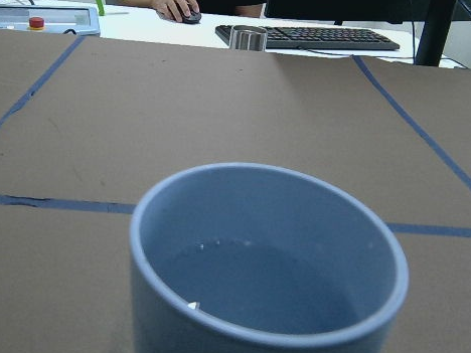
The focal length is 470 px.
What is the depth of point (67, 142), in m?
0.389
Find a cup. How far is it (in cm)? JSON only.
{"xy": [260, 261], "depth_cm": 17.8}
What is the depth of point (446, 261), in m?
0.293
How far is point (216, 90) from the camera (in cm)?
53.0
